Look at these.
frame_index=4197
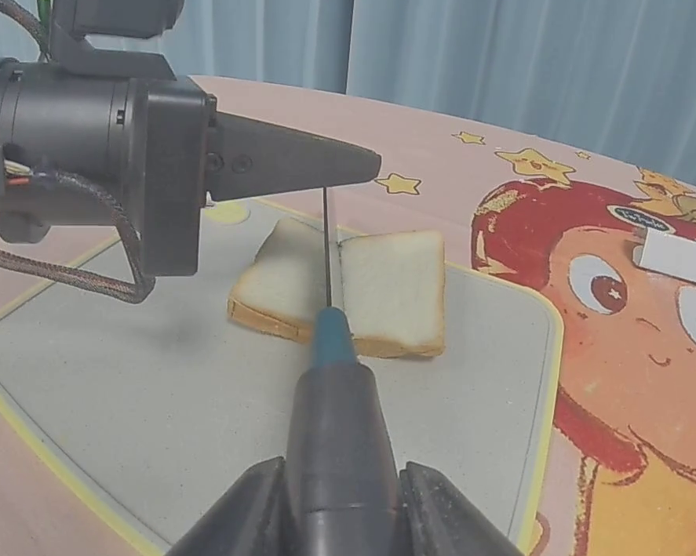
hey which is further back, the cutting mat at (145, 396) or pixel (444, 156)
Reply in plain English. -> That would be pixel (444, 156).
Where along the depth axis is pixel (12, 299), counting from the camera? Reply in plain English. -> About 18.8 centimetres from the camera.
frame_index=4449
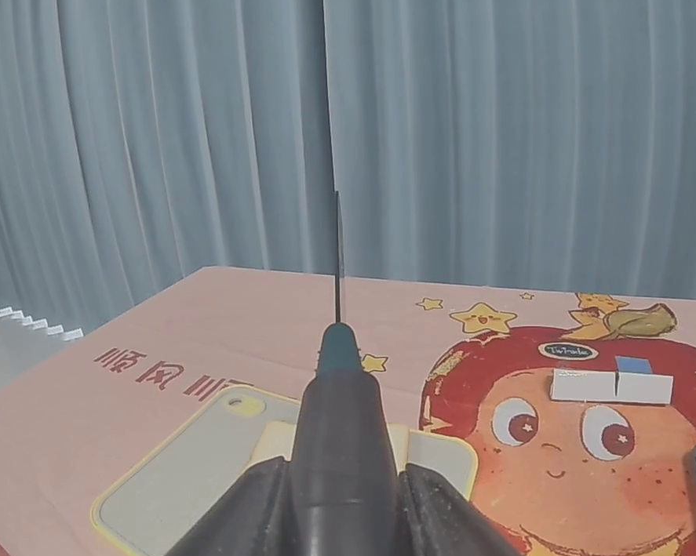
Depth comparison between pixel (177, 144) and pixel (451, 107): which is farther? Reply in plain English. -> Pixel (177, 144) is more distant.
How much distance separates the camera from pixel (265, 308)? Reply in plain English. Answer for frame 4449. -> Approximately 58.9 centimetres.
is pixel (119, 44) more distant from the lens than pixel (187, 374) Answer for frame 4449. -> yes
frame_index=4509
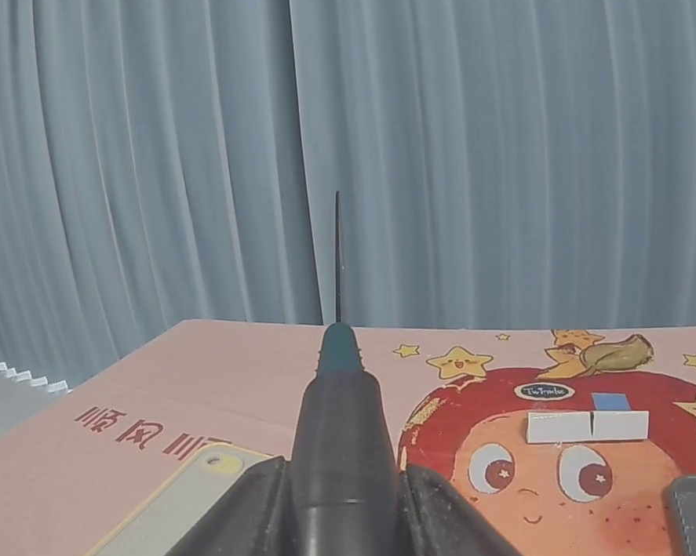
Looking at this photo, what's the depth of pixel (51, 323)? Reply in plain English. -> 181.7 centimetres, roughly.
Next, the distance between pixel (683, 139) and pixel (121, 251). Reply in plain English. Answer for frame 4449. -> It comes to 199.7 centimetres.
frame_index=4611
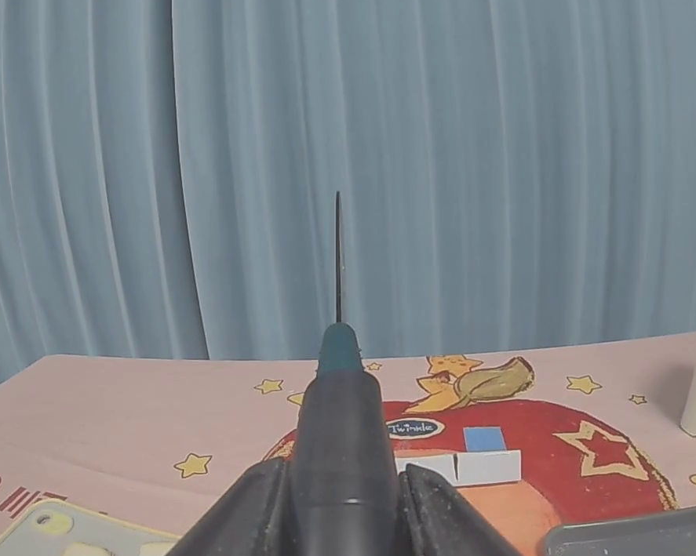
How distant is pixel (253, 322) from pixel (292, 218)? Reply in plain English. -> 31.0 centimetres
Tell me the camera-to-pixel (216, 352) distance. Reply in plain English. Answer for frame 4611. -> Roughly 110.4 centimetres.
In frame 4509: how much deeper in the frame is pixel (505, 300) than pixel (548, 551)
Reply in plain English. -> Close to 82.5 centimetres.
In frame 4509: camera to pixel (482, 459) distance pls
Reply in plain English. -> 34.5 centimetres or so.
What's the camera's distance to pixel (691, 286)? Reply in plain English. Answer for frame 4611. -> The depth is 93.4 centimetres.
